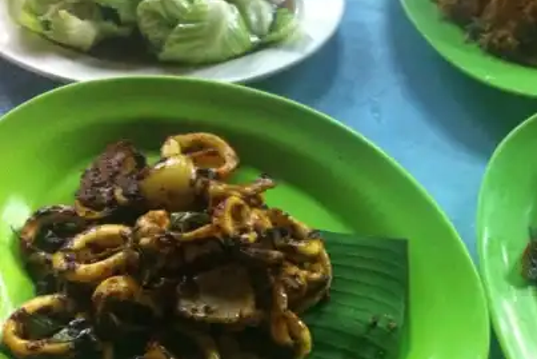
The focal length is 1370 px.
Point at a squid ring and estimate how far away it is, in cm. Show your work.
Location: (96, 250)
Opposite edges: (55, 270), (129, 242)
Span in pixels = √((129 − 55)² + (270 − 242)²) = 79 px
Physical span ≈ 4.1 cm
Distance from the camera = focal length × physical span / span in pixels = 1370 × 4.1 / 79 = 71.1 cm
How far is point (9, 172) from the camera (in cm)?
75.1
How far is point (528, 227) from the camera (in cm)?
80.1
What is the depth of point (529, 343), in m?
0.73
